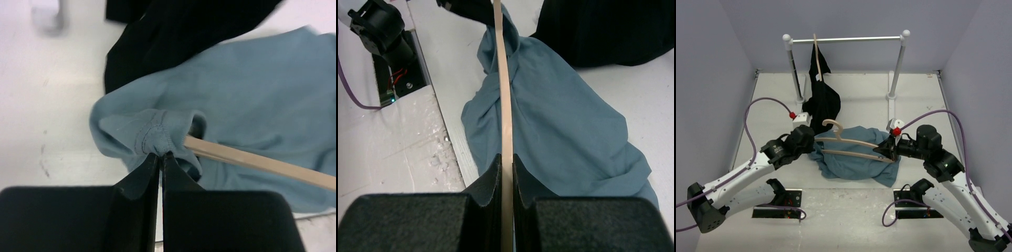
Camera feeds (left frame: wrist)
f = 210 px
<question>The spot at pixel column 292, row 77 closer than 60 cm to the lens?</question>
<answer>Yes</answer>
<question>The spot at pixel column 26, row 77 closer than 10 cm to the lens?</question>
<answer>No</answer>
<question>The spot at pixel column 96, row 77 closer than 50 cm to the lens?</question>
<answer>Yes</answer>
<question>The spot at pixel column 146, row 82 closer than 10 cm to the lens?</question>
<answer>No</answer>
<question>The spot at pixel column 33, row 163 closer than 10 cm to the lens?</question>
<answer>No</answer>
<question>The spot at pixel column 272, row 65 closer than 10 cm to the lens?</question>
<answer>No</answer>
